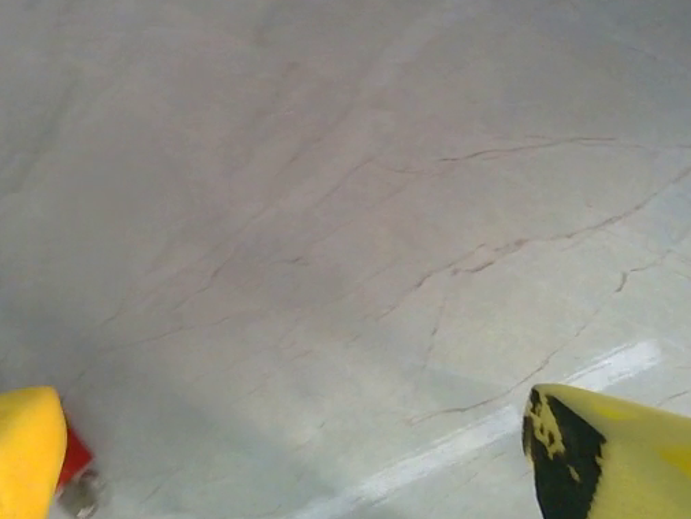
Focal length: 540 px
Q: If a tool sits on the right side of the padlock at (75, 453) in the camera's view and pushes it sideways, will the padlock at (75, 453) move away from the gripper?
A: yes
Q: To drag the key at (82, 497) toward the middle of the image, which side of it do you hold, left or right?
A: right
